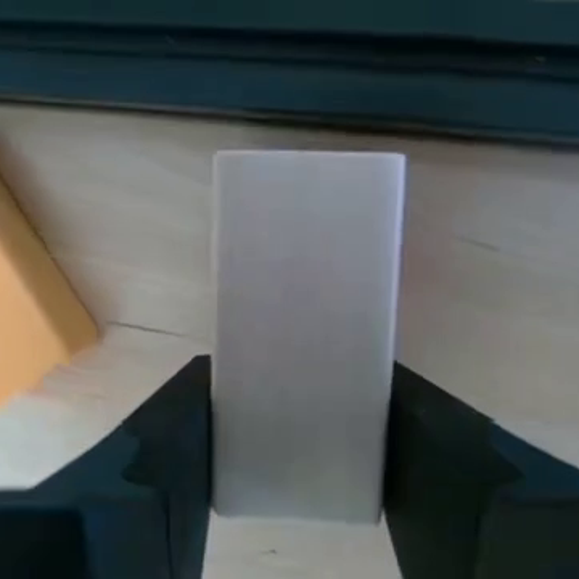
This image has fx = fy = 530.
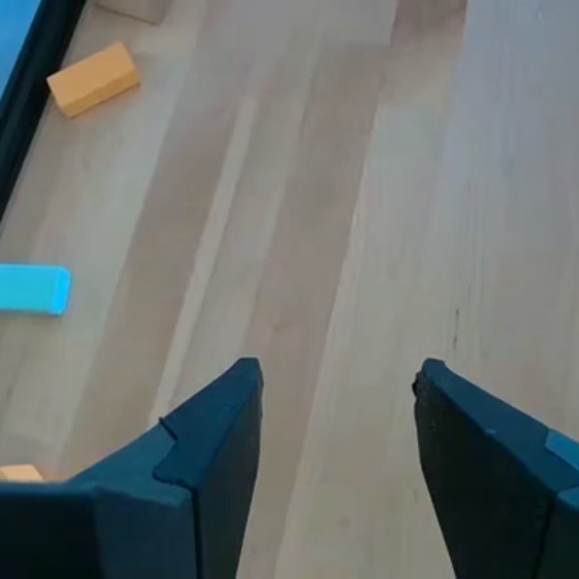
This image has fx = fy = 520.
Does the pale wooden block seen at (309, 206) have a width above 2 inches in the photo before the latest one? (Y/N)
N
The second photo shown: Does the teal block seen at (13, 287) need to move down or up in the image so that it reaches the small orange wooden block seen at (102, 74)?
up
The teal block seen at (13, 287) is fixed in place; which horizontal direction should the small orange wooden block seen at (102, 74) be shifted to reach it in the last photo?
left
